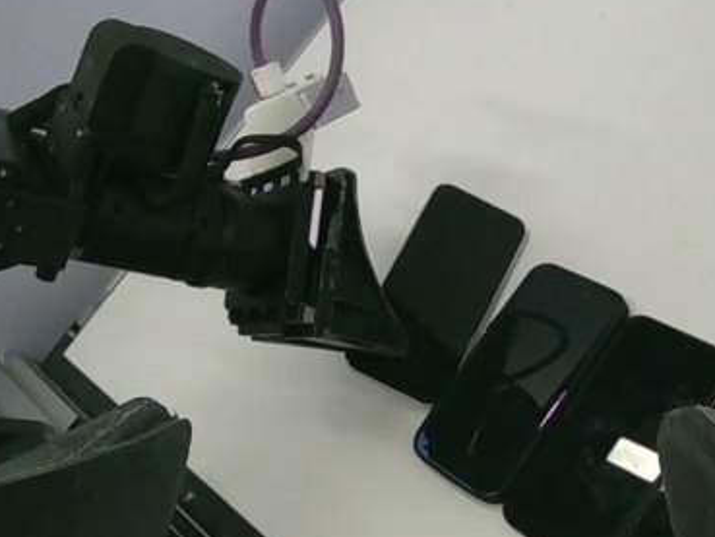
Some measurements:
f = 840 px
<question>quick q: point (454, 171) under 30 centimetres from the cam?</question>
<answer>No</answer>
<question>Camera distance of point (347, 369)?</question>
<answer>About 59.2 centimetres</answer>
<question>between point (163, 161) and point (473, 413) which is further from camera</question>
<answer>Point (473, 413)</answer>
